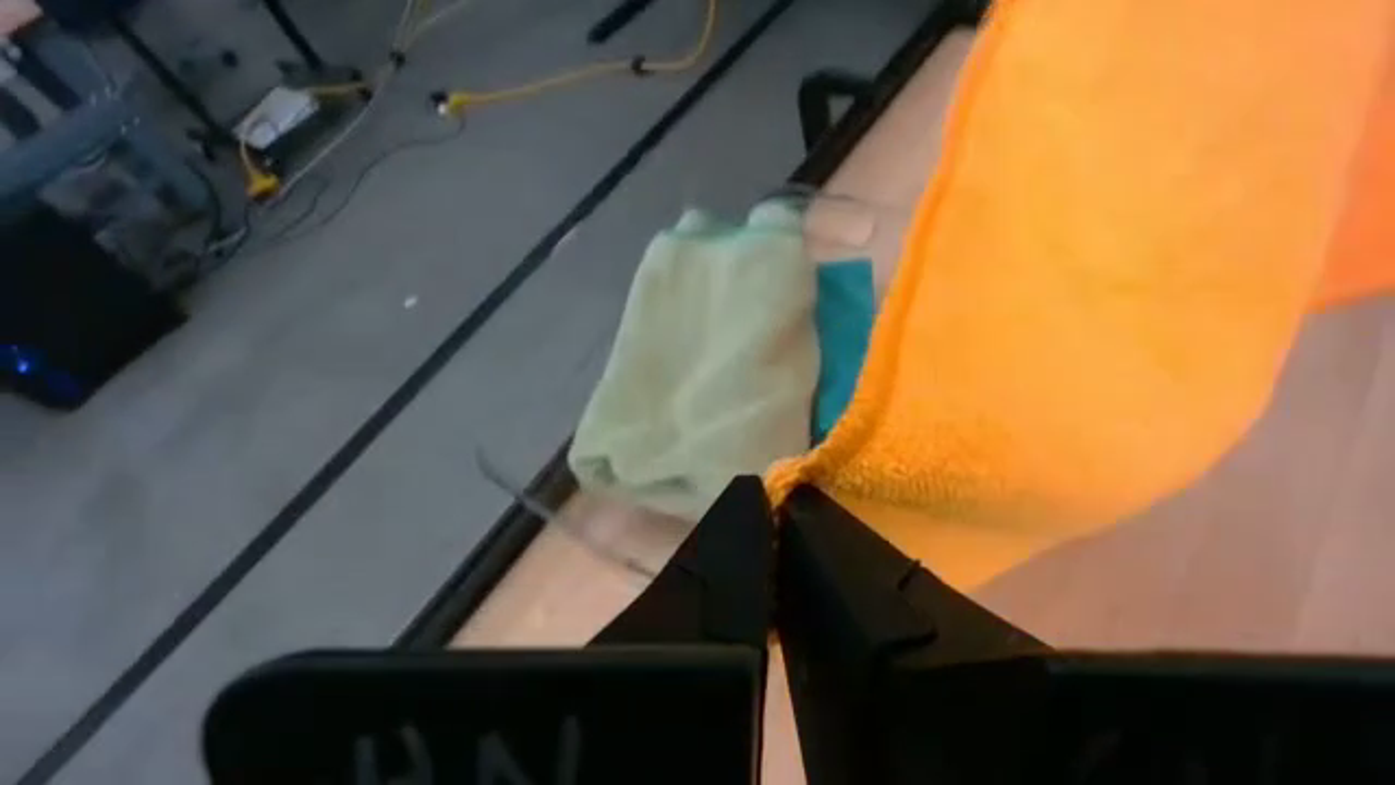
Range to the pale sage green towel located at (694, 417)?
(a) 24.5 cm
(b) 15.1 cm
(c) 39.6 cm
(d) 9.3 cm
(c)
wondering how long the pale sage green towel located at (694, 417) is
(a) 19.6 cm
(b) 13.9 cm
(a)
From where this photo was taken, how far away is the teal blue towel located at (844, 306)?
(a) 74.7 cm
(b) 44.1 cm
(b)
